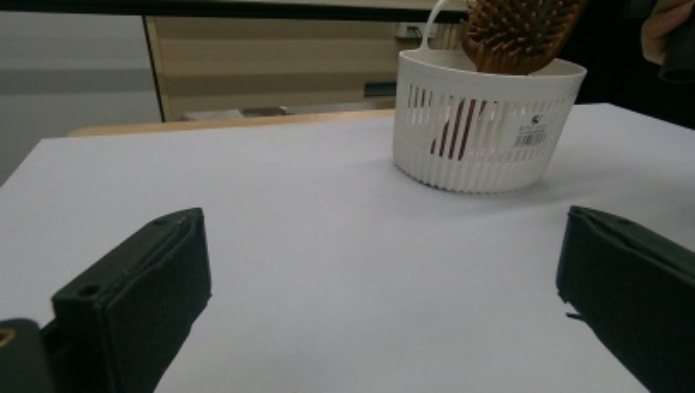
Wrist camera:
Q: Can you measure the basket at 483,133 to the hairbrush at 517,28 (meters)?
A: Close to 0.095 m.
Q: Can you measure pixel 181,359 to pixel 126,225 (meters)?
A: Close to 0.128 m.
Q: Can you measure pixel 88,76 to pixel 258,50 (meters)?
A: Close to 0.557 m.
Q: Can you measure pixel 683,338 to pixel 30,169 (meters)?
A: Close to 0.421 m.
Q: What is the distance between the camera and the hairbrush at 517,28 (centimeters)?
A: Around 30.5 cm.
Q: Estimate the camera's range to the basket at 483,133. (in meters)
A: That's 0.290 m.
